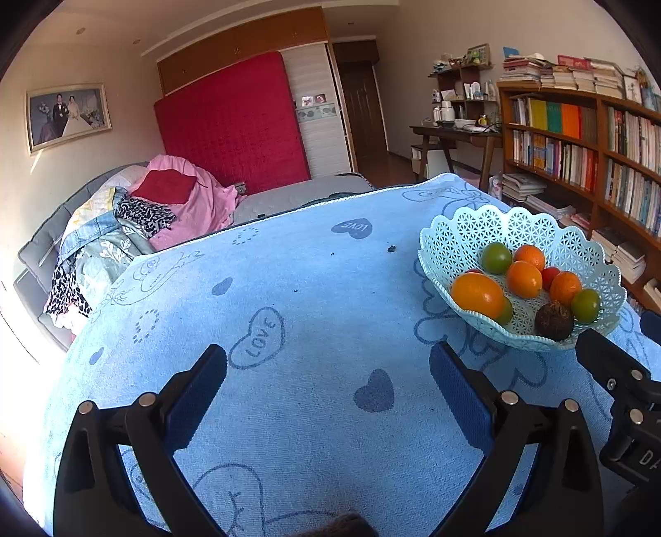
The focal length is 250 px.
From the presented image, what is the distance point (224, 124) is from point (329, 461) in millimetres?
3288

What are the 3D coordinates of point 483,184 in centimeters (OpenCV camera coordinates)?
(107.4, -61.1, 143.8)

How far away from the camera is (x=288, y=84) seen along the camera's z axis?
2.328 meters

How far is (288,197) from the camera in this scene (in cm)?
186.6

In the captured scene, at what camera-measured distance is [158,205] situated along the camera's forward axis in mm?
1230

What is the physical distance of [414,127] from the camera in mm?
2191

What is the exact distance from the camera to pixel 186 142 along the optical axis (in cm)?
257.0

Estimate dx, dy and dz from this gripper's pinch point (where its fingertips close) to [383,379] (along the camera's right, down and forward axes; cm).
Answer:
(4.3, 4.8, 5.0)

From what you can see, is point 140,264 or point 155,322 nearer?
point 155,322

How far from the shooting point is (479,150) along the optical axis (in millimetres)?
1877

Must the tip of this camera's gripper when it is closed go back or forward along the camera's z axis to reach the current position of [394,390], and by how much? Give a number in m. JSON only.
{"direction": "forward", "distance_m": 0.040}

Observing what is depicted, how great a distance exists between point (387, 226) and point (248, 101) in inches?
117.27

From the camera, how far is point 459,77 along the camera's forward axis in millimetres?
1584

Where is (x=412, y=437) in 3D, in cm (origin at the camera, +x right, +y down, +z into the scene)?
(5.6, 11.0, 13.7)

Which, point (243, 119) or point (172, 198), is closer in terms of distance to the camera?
point (172, 198)

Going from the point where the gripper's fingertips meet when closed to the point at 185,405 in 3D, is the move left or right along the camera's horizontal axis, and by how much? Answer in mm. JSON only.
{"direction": "left", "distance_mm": 49}

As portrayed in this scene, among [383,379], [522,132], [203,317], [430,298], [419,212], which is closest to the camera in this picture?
[383,379]

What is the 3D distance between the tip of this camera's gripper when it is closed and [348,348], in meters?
0.090

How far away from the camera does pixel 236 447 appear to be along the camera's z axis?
14.9 centimetres

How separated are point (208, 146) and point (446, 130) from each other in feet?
8.696

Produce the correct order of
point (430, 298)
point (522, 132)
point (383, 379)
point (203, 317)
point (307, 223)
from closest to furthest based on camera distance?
point (383, 379) → point (430, 298) → point (203, 317) → point (307, 223) → point (522, 132)

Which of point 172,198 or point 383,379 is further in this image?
point 172,198

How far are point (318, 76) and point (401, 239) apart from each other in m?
3.315

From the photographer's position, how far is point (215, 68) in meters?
2.269

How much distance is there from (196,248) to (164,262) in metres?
0.077

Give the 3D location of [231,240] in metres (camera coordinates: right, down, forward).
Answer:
(-0.186, -0.063, 0.465)

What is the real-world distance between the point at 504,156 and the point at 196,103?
3.302 meters
